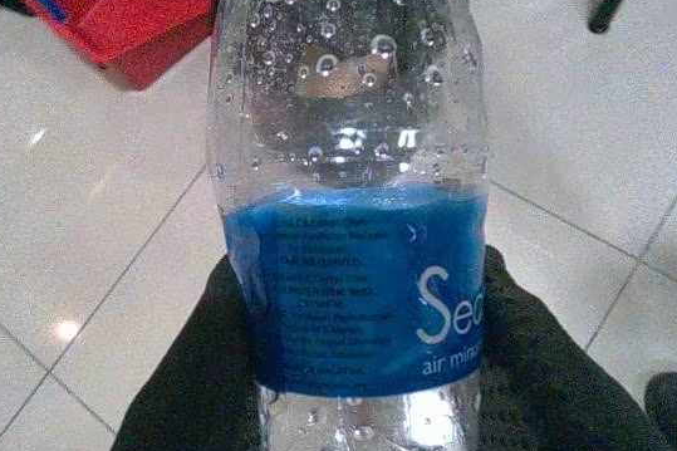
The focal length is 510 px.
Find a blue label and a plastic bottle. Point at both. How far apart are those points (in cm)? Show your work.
Blue label: pixel (361, 280), depth ≈ 6.7 cm
Plastic bottle: pixel (349, 150), depth ≈ 7.3 cm
Offset in the image plane ≈ 1.8 cm
Depth offset = 7.3 − 6.7 = 0.6 cm
Distance = √(offset in the image plane² + depth offset²) = √(1.8² + 0.6²) = 1.9 cm
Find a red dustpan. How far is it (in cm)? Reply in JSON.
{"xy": [137, 5], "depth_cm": 81.4}
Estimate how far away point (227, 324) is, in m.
0.08
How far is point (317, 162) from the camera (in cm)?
7.3
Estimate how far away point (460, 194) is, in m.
0.07
